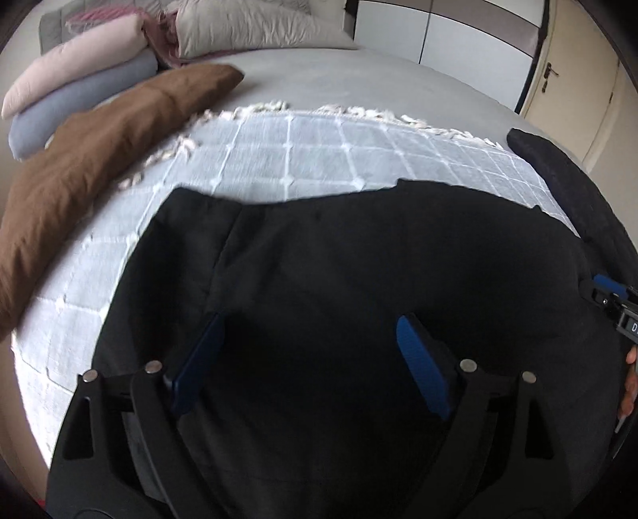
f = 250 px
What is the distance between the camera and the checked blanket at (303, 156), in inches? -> 9.5 in
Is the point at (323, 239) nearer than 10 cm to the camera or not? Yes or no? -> no
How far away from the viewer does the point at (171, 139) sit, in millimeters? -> 261 mm
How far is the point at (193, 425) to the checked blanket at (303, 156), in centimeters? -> 24.6 cm
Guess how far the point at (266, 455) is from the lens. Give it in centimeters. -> 8.0 cm
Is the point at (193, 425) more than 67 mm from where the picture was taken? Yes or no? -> yes
